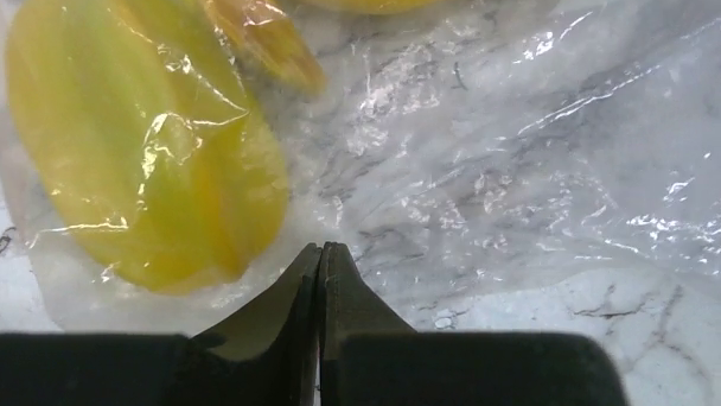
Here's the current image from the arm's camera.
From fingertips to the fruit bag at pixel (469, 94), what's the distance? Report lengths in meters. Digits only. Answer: 0.078
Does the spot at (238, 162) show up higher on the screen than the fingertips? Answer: yes
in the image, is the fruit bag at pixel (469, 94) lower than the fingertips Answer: no
